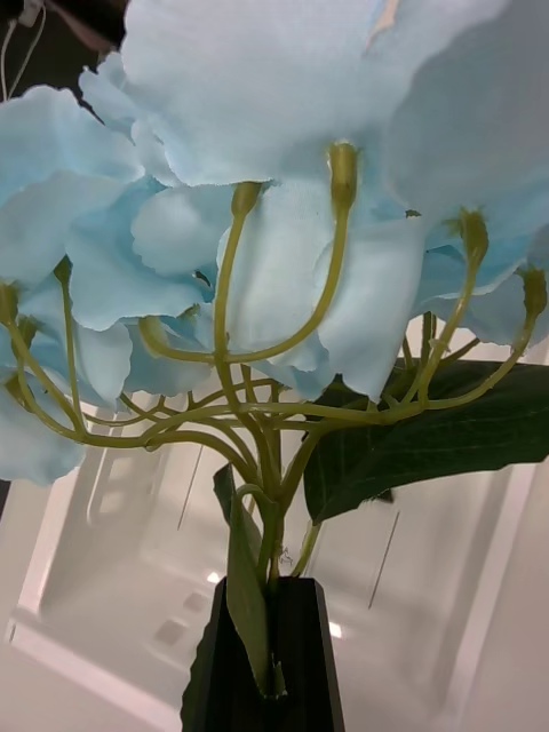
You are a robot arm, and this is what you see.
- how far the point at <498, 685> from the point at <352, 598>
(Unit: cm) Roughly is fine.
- 11cm.
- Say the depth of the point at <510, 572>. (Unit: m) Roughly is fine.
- 0.31m.
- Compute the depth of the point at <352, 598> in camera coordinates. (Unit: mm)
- 326mm.
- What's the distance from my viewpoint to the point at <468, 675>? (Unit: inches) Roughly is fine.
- 11in.
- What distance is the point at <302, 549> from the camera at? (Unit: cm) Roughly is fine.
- 33cm.
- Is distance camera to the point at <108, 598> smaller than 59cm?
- Yes.
